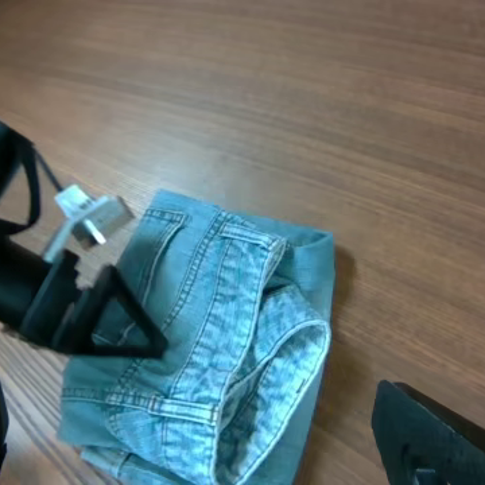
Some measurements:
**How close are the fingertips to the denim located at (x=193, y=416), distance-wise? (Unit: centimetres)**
Around 21.0 centimetres, I'd say.

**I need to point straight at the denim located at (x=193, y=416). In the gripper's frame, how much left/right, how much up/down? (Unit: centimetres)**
Go 0.5 centimetres left and 15.4 centimetres down.

